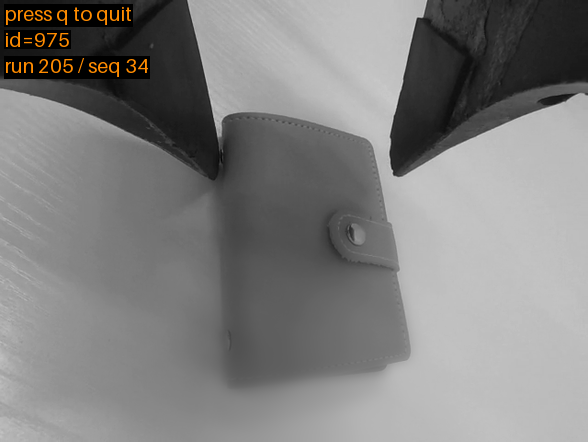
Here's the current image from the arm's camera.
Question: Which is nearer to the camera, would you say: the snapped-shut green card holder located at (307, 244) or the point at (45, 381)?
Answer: the point at (45, 381)

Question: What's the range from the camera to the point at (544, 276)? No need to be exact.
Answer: 0.26 m

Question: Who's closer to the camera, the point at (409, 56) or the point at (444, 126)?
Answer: the point at (444, 126)

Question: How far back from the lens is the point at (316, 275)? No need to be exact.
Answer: 0.14 m

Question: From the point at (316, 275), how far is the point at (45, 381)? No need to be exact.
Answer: 0.09 m

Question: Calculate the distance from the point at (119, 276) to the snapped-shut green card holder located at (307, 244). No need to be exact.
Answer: 0.07 m

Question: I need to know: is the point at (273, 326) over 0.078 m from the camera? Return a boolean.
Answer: true

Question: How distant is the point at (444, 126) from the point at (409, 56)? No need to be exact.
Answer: 0.04 m

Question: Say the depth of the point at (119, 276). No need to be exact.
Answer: 0.12 m

